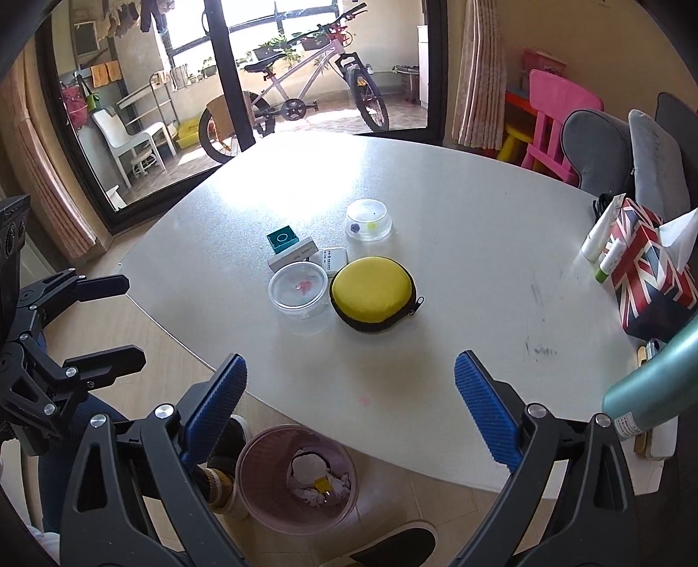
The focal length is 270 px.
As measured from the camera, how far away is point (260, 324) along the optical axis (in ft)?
0.860

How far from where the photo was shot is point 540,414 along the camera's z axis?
0.062 m

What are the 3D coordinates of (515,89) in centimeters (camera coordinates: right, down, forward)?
(88.5, -103.0, 93.8)

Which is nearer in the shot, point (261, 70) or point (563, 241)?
point (563, 241)

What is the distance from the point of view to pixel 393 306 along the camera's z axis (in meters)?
0.229

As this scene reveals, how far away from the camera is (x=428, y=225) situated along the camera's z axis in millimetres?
331

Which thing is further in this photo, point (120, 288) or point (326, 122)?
point (326, 122)

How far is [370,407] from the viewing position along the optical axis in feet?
0.662

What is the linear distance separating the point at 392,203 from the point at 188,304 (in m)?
0.303

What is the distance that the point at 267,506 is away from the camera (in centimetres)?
36.1

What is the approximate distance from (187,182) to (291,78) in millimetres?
884

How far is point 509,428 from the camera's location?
63 mm

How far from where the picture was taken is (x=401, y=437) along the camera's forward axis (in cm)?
18.3

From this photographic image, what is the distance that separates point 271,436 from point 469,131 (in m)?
1.485

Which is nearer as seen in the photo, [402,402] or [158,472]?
[158,472]

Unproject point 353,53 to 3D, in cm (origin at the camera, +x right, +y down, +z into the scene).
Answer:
(2.5, -137.4, 117.2)

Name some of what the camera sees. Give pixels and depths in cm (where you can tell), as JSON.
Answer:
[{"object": "window", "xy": [279, 25]}, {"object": "bench", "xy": [314, 174], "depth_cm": 44.6}, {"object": "white bicycle", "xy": [301, 82], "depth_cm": 128.8}]

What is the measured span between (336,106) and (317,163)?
226.2 cm
